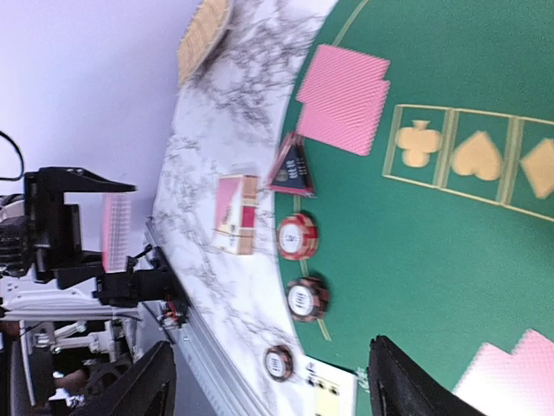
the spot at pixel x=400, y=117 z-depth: 19.9 cm
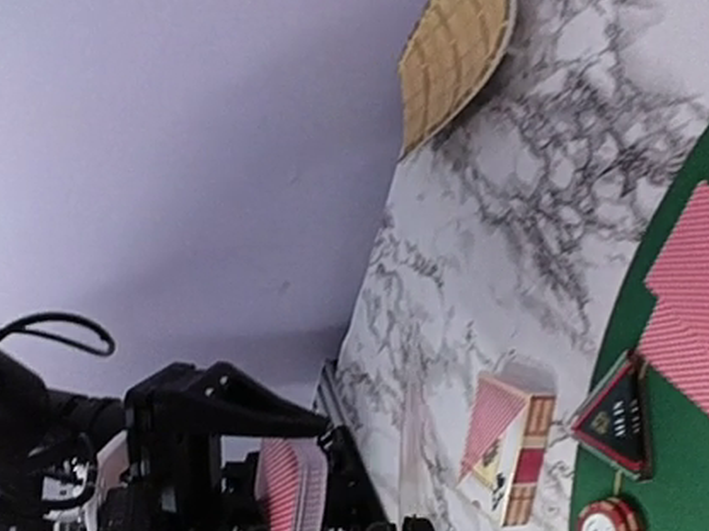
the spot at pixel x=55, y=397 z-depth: 31.6 cm
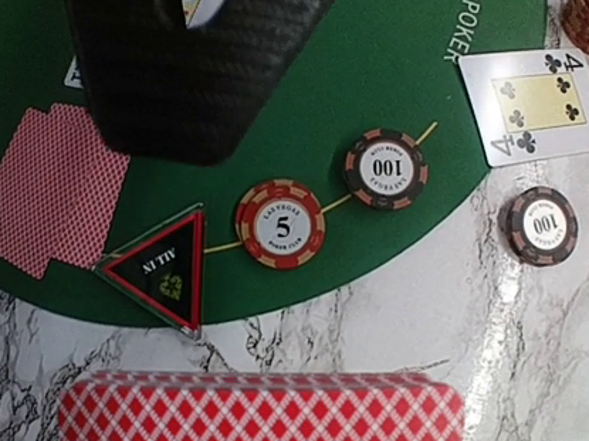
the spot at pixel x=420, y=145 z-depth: 24.1 cm
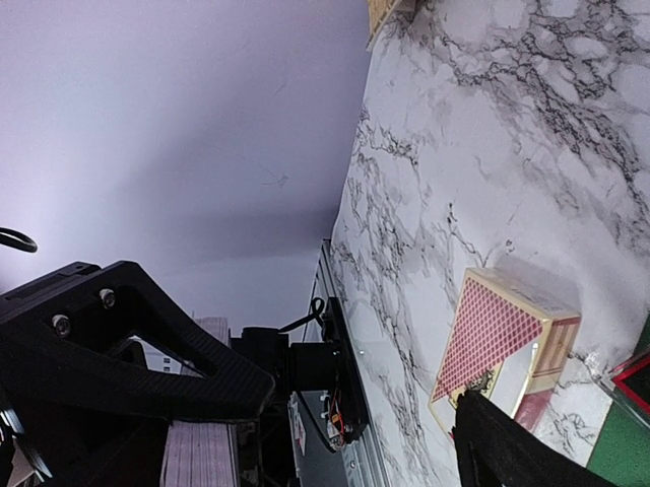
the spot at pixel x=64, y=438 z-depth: 8.8 cm
